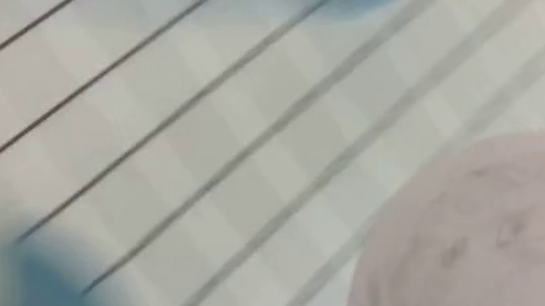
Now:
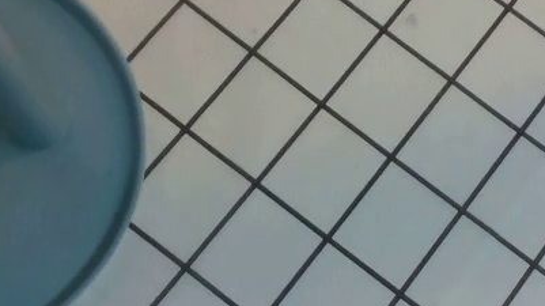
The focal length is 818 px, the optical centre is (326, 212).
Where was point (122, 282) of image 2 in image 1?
out of view
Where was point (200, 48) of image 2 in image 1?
out of view
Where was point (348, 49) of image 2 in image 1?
out of view
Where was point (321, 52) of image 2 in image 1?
out of view
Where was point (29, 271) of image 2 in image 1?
out of view
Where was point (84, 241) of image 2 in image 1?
out of view
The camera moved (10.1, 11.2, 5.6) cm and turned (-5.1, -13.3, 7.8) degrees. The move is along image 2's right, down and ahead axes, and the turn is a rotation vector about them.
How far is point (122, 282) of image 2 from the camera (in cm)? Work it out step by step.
Match in image 1: out of view, so can't triangulate
Depth by eye ≈ 35.0 cm
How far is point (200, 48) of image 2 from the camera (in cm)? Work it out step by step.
Match in image 1: out of view, so can't triangulate
Depth by eye ≈ 37.8 cm
